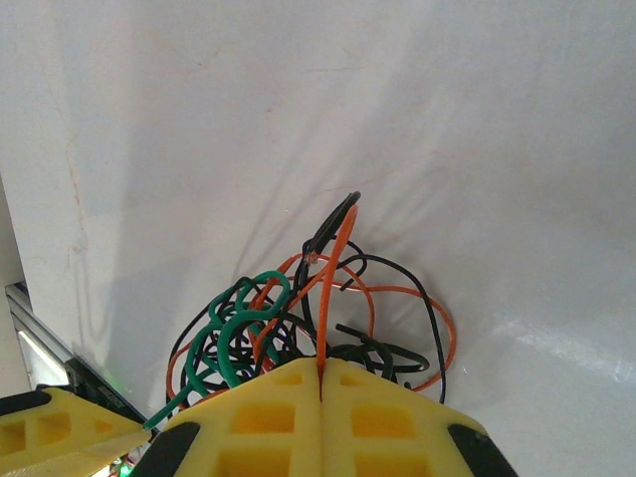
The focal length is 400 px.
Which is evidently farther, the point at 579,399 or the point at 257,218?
the point at 257,218

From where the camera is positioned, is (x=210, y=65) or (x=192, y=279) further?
(x=192, y=279)

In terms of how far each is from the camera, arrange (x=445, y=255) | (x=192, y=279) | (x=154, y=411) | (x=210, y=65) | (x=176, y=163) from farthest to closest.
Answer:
(x=154, y=411) > (x=192, y=279) > (x=176, y=163) > (x=210, y=65) > (x=445, y=255)

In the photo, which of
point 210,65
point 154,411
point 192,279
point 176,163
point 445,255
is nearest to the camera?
point 445,255

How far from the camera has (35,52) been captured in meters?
0.308

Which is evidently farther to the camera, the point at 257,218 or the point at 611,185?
the point at 257,218

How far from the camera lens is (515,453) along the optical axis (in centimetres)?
14.3

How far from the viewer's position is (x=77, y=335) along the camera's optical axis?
1.391 ft

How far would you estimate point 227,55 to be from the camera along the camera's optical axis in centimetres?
18.1

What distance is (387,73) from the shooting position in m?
0.137

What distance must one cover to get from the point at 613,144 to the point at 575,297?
0.149ft

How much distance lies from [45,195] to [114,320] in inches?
5.61

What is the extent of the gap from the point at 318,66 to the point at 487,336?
0.390 feet

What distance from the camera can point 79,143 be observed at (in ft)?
0.982

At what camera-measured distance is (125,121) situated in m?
0.251

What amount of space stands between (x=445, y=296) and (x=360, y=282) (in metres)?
0.035

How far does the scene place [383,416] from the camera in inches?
2.86

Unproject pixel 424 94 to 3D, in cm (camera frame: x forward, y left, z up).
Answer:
(13.1, -3.5, 4.8)

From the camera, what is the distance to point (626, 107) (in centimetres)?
10.0

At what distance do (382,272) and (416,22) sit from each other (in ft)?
0.295

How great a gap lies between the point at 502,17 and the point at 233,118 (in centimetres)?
12.2

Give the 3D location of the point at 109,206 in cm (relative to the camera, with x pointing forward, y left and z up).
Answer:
(29.7, 15.8, 2.4)

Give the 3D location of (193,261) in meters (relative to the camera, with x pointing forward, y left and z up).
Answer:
(0.243, 0.077, -0.014)
